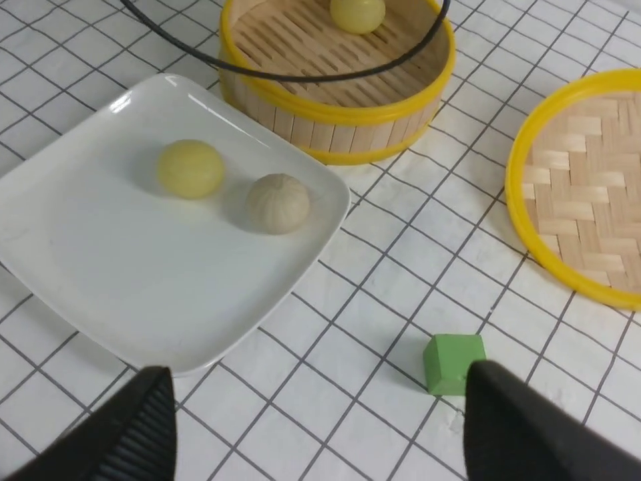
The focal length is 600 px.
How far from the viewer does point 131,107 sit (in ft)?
1.784

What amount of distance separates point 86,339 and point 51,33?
34.8 cm

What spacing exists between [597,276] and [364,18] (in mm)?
326

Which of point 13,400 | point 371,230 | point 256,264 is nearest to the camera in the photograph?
point 13,400

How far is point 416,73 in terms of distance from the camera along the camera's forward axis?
0.599m

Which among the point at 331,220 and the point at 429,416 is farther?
the point at 331,220

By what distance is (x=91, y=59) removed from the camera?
591mm

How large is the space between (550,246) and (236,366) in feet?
0.936

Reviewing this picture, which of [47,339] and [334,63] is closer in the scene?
[47,339]

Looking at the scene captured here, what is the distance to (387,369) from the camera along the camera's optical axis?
449 millimetres

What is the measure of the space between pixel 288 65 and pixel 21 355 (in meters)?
0.351

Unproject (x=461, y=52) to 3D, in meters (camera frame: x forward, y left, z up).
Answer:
(0.670, -0.151, 0.203)

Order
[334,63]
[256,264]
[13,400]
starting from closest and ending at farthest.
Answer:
1. [13,400]
2. [256,264]
3. [334,63]

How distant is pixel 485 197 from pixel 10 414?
1.381 feet

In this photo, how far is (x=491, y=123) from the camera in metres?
0.615

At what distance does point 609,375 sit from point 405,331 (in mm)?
156

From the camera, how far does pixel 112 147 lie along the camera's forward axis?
0.522 m

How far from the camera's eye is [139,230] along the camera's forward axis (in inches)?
18.91

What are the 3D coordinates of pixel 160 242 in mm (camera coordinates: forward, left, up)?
(477, 128, -2)

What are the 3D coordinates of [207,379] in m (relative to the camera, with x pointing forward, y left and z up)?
(0.424, 0.080, -0.098)

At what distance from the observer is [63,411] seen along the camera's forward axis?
0.398 metres

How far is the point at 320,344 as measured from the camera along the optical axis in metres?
0.452

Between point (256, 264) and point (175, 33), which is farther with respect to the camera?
point (175, 33)
